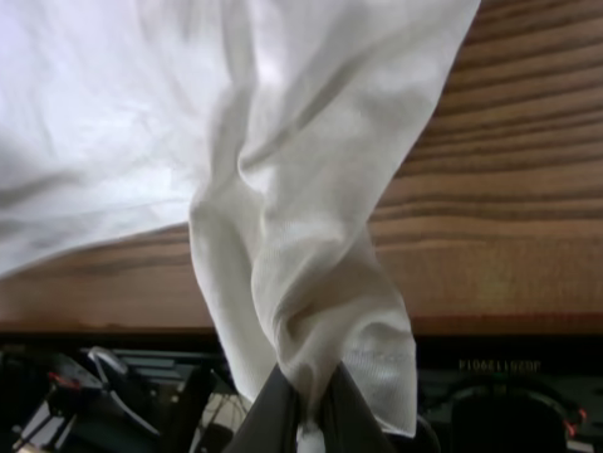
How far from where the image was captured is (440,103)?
164 mm

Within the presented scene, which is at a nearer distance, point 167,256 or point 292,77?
point 292,77

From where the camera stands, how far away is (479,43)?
145 mm

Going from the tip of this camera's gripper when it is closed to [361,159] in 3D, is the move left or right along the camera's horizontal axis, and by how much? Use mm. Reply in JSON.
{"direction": "right", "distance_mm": 23}

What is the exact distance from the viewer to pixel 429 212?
20.2 centimetres

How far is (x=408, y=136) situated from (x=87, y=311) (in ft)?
1.169

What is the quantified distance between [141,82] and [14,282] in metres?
0.307

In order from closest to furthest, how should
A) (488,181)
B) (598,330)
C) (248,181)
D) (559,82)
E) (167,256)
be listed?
(559,82) < (488,181) < (248,181) < (598,330) < (167,256)

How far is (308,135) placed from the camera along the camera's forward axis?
179 millimetres

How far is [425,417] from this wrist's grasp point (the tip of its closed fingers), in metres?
0.231

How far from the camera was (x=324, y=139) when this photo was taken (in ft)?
0.580

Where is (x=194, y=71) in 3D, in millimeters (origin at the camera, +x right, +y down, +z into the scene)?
(-48, -69, 183)

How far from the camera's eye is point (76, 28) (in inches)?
7.36

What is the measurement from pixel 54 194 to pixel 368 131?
0.220 metres

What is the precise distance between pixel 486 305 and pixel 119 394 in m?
0.213

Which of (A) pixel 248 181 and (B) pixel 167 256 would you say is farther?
(B) pixel 167 256

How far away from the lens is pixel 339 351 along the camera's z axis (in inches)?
3.73

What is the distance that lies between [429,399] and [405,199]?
0.149 metres

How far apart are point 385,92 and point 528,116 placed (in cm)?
5.7

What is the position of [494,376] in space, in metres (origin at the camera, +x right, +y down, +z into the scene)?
(0.039, 0.030, 0.080)

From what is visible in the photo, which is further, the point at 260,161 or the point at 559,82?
the point at 260,161

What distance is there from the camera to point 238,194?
0.702 feet

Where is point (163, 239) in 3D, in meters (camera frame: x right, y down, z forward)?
(-0.093, 0.009, 0.280)

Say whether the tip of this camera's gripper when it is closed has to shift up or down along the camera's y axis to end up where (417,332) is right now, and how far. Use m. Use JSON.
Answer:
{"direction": "down", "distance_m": 0.037}

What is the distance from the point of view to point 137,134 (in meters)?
0.222

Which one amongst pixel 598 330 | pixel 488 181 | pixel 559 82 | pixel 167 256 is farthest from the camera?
pixel 167 256

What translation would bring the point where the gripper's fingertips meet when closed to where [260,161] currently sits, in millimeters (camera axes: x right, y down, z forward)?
(-22, -65, 99)
